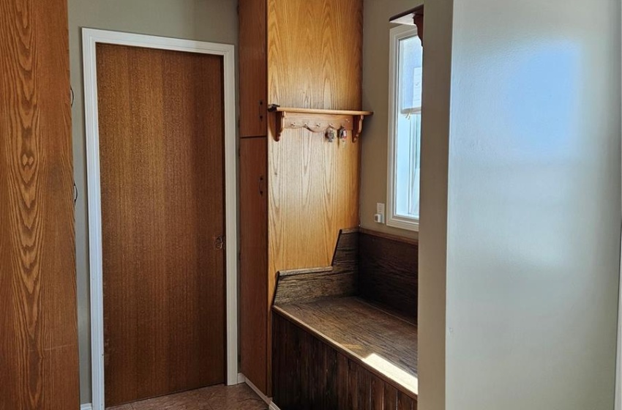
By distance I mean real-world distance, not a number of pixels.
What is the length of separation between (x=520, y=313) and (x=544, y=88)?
0.75 meters

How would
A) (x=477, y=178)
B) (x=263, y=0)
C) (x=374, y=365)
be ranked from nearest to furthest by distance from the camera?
(x=477, y=178), (x=374, y=365), (x=263, y=0)

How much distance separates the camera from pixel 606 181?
76.4 inches

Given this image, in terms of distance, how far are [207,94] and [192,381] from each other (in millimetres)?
1904

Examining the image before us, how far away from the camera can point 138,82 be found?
323 centimetres

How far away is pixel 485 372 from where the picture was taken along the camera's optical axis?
166 centimetres

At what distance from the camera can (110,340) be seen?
3268 millimetres

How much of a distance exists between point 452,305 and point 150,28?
2551 millimetres

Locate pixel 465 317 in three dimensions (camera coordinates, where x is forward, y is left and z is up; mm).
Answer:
(1585, -463, -338)

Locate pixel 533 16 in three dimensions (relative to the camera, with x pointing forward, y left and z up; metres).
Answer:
(1.69, -0.71, 0.60)

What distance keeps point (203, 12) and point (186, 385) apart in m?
2.43

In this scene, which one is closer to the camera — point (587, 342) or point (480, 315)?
point (480, 315)

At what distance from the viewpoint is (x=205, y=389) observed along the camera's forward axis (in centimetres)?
354

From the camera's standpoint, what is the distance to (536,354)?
1802 millimetres

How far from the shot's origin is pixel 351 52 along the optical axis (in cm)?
329

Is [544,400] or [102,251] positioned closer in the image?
[544,400]

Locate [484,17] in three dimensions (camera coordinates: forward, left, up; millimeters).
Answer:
(1551, -511, 550)

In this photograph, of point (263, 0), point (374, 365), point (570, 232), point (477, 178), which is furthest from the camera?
point (263, 0)

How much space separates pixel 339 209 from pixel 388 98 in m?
0.75

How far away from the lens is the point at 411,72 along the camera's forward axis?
3.00 metres

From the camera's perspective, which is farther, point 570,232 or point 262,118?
point 262,118

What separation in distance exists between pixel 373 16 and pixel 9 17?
1990mm

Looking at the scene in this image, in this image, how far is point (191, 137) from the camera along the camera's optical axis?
3404 millimetres
